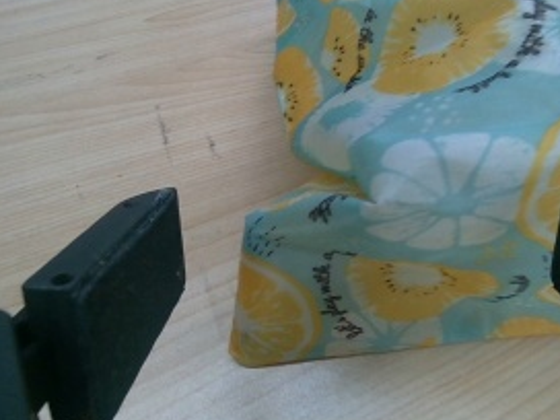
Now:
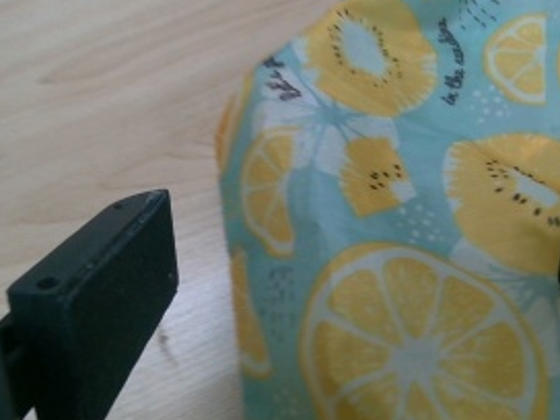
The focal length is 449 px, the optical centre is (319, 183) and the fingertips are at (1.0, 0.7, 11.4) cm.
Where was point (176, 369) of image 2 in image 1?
[220, 160]
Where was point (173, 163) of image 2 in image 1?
[229, 60]
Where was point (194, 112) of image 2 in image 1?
[247, 36]
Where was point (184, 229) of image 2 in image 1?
[233, 91]
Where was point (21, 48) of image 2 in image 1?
[135, 5]
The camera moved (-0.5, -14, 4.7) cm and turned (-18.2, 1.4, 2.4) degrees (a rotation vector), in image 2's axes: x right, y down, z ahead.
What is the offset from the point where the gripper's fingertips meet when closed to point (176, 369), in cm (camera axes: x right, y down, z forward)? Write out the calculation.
Match in image 1: (220, 160)
Lens distortion: small
Corrected for the turn = (220, 160) rotated by (18.2, -1.4, -2.4) degrees = (197, 14)
Parallax in y = 14 − 369 = -355 px
Pixels from centre = 14 − 183 = -169 px
Depth = (focal length × move down − pixels from centre × move ahead) ÷ parallax = (449 × (-14) − (-169) × 4.7) ÷ (-355) = (-6286 − (-794.3)) ÷ (-355) = -5491.7 ÷ (-355) = 15.5 cm
Right of the camera = (x − centre x) × depth ÷ focal length = (176 − 319) × 15.5 ÷ 449 = -4.9 cm
Down from the camera = (y − centre y) × depth ÷ focal length = (369 − 183) × 15.5 ÷ 449 = 6.4 cm
Offset = (right, down, depth) − fingertips = (-4.9, 6.4, 15.5) − (1.0, 0.7, 11.4) = (-5.9, 5.7, 4.1) cm
Between the fingers? no
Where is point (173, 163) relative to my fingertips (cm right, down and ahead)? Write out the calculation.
Match in image 1: (229, 60)
Lens distortion: small
Corrected for the turn = (229, 60) rotated by (18.2, -1.4, -2.4) degrees = (193, -111)
Parallax in y = -111 − 163 = -274 px
Pixels from centre = -111 − 183 = -294 px
Depth = (focal length × move down − pixels from centre × move ahead) ÷ parallax = (449 × (-14) − (-294) × 4.7) ÷ (-274) = (-6286 − (-1381.8)) ÷ (-274) = -4904.2 ÷ (-274) = 17.9 cm
Right of the camera = (x − centre x) × depth ÷ focal length = (173 − 319) × 17.9 ÷ 449 = -5.8 cm
Down from the camera = (y − centre y) × depth ÷ focal length = (163 − 183) × 17.9 ÷ 449 = -0.8 cm
Offset = (right, down, depth) − fingertips = (-5.8, -0.8, 17.9) − (1.0, 0.7, 11.4) = (-6.8, -1.5, 6.5) cm
Between the fingers? no
